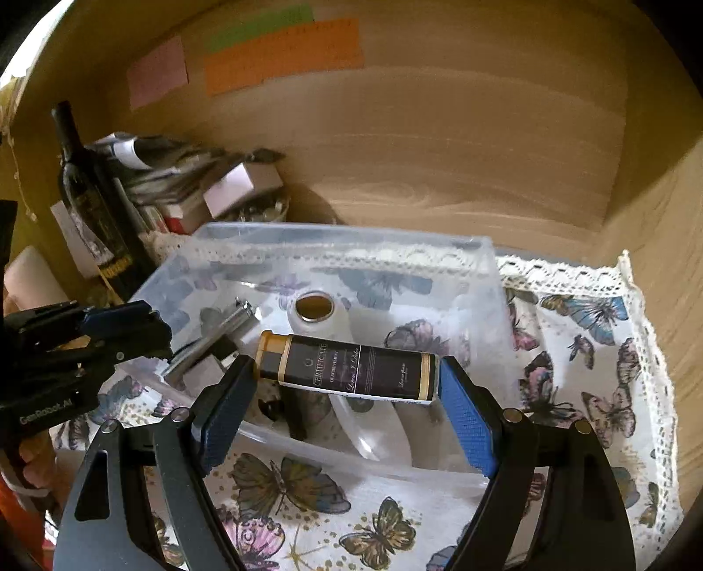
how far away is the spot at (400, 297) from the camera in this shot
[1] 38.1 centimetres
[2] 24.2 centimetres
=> 2
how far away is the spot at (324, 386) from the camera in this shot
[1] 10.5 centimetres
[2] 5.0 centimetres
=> 1
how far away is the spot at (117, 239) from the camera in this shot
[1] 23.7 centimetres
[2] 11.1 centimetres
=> 1
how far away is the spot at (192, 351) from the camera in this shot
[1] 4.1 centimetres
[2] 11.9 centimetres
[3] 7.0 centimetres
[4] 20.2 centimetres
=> 4
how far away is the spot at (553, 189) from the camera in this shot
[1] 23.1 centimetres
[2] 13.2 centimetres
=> 1
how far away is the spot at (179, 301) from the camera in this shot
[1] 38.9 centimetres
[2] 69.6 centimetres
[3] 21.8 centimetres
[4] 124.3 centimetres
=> 3
